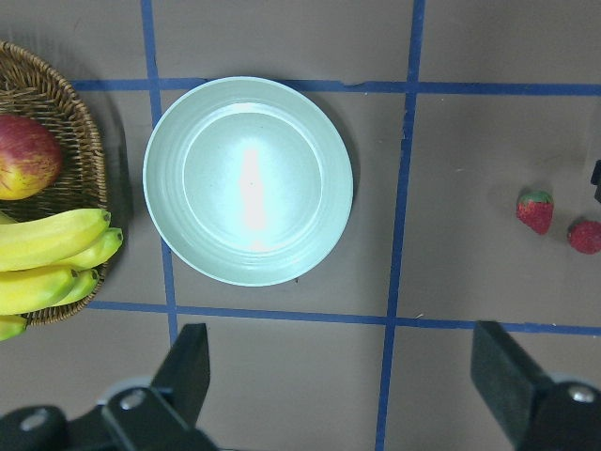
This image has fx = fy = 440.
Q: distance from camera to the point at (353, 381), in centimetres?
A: roughly 49.4cm
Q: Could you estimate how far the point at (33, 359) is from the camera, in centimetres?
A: roughly 52.1cm
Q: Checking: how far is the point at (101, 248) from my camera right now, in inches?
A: roughly 15.3in
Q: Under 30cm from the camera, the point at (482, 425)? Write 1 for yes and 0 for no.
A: 0
